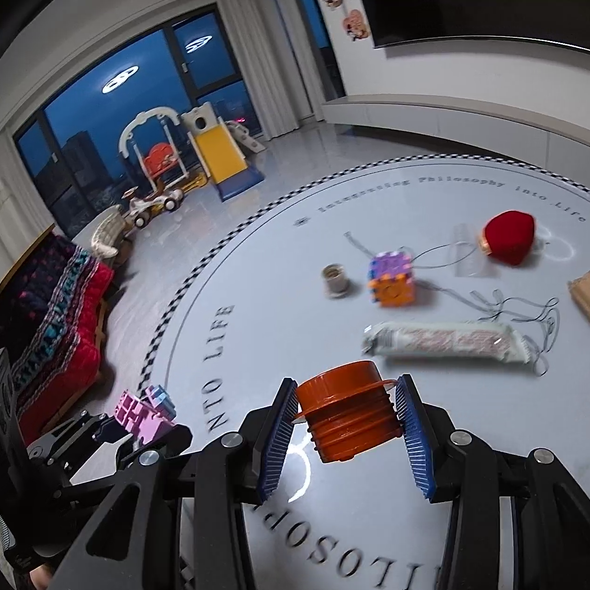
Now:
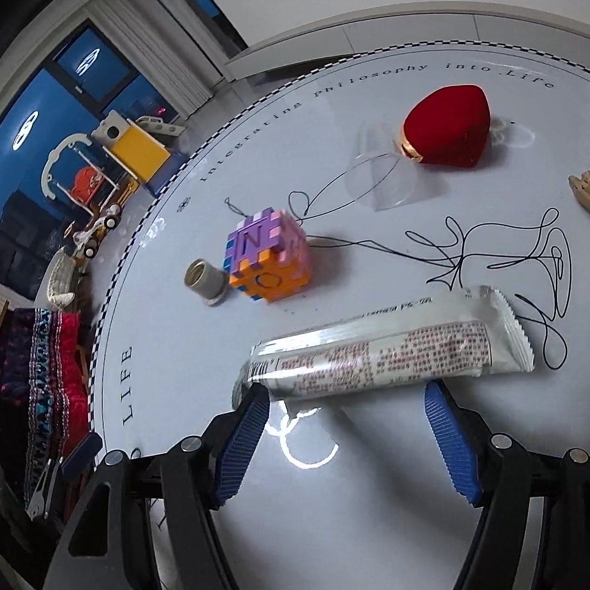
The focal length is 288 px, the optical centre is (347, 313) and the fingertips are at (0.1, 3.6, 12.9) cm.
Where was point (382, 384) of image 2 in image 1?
[455, 352]
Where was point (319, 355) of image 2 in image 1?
[426, 332]
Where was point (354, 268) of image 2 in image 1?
[438, 302]
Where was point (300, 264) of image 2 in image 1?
[412, 289]
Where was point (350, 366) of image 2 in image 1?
[442, 339]
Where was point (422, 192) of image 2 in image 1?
[485, 272]
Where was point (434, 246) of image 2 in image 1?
[485, 302]
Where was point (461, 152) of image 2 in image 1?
[512, 255]
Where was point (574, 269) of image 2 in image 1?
[559, 330]
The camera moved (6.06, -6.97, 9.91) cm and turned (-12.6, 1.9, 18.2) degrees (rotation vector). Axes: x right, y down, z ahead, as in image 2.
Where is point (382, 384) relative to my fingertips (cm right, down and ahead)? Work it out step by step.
Match in image 1: (455, 352)
Lens distortion: small
Corrected for the turn = (455, 352) rotated by (12.6, -1.9, -18.2) degrees = (442, 255)
Disparity in y = 255 − 384 = -129 px
Pixels from centre = 255 − 313 = -58 px
Depth = (focal length × move down − pixels from centre × move ahead) ÷ disparity = (288 × (-6.97) − (-58) × 9.91) ÷ (-129) = (-2007.36 − (-574.78)) ÷ (-129) = -1432.58 ÷ (-129) = 11.1 cm
Right of the camera = (x − centre x) × depth ÷ focal length = (382 − 347) × 11.1 ÷ 288 = 1.3 cm
Down from the camera = (y − centre y) × depth ÷ focal length = (384 − 313) × 11.1 ÷ 288 = 2.7 cm
From the fingertips = (right, down, depth) − fingertips = (1.3, 2.7, 11.1) − (0.1, 3.6, 12.9) = (1.2, -0.9, -1.8) cm
Between the fingers? maybe
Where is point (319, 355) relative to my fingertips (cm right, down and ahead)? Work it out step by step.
Match in image 1: (426, 332)
Lens distortion: small
Corrected for the turn = (426, 332) rotated by (12.6, -1.9, -18.2) degrees = (409, 245)
Disparity in y = 245 − 355 = -110 px
Pixels from centre = 245 − 313 = -68 px
Depth = (focal length × move down − pixels from centre × move ahead) ÷ disparity = (288 × (-6.97) − (-68) × 9.91) ÷ (-110) = (-2007.36 − (-673.88)) ÷ (-110) = -1333.48 ÷ (-110) = 12.1 cm
Right of the camera = (x − centre x) × depth ÷ focal length = (319 − 347) × 12.1 ÷ 288 = -1.2 cm
Down from the camera = (y − centre y) × depth ÷ focal length = (355 − 313) × 12.1 ÷ 288 = 1.8 cm
From the fingertips = (right, down, depth) − fingertips = (-1.2, 1.8, 12.1) − (0.1, 3.6, 12.9) = (-1.3, -1.8, -0.8) cm
Between the fingers? no
